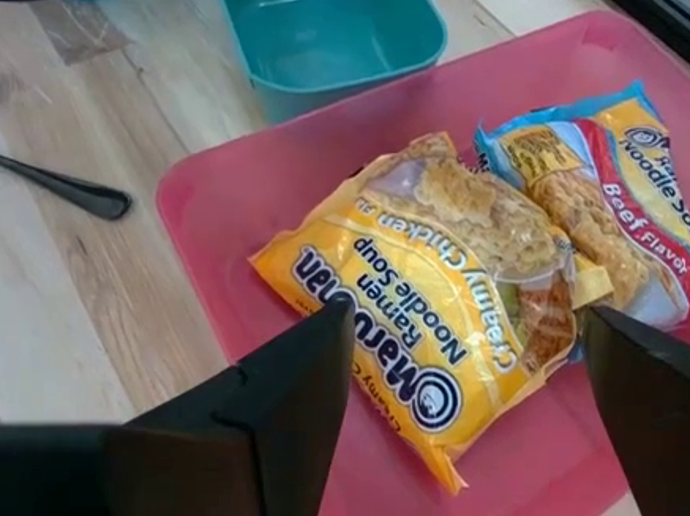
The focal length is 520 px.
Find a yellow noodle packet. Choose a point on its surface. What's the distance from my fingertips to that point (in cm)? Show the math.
Where the fingertips would meet: at (473, 325), depth ~ 10.9 cm
Yellow noodle packet: at (428, 245), depth ~ 22.2 cm
Ahead = object depth - fingertip depth = 22.2 - 10.9 = 11.3 cm
Right of the fingertips ~ -0.8 cm
Down from the fingertips ~ -1.5 cm
Total distance = sqrt(ahead**2 + right**2 + down**2) = sqrt(11.3**2 + (-0.8)**2 + (-1.5)**2) = 11.4 cm
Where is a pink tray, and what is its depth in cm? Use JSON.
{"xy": [239, 194], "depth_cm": 23.1}
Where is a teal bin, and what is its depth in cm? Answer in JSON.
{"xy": [337, 22], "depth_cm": 34.3}
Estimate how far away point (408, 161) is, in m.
0.246
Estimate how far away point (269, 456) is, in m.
0.064
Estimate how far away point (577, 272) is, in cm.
20.9
